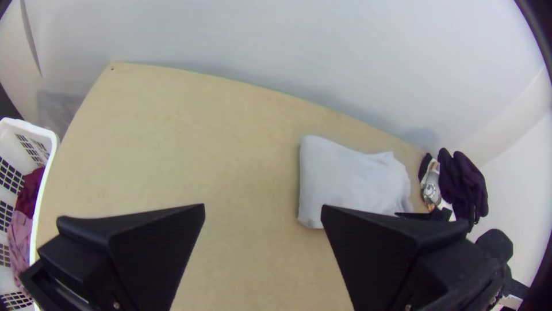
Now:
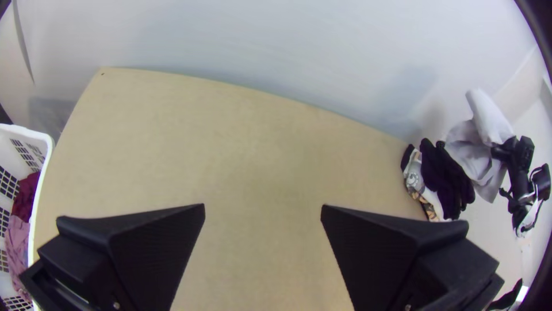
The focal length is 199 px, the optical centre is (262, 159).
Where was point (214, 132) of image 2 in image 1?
[228, 132]
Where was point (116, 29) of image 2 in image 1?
[127, 21]
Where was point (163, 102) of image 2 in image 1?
[175, 99]
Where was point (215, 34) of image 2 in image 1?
[232, 29]
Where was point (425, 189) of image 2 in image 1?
[442, 201]
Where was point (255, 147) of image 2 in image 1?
[270, 151]
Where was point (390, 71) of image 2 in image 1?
[412, 76]
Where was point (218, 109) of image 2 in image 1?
[233, 108]
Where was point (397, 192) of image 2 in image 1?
[413, 203]
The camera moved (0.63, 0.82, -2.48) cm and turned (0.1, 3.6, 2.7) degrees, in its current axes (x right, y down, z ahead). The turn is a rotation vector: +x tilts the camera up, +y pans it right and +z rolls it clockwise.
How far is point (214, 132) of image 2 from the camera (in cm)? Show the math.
Match in image 1: (228, 132)
Lens distortion: small
Without the rotation = (228, 132) rotated by (-0.1, -3.6, -2.7) degrees = (214, 134)
Shift in y = 134 − 132 = 2 px, too small to triangulate
Depth ≈ 38.7 cm
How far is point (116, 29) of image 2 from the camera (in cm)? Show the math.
Match in image 1: (127, 21)
Lens distortion: too large to triangulate
Depth ≈ 28.7 cm
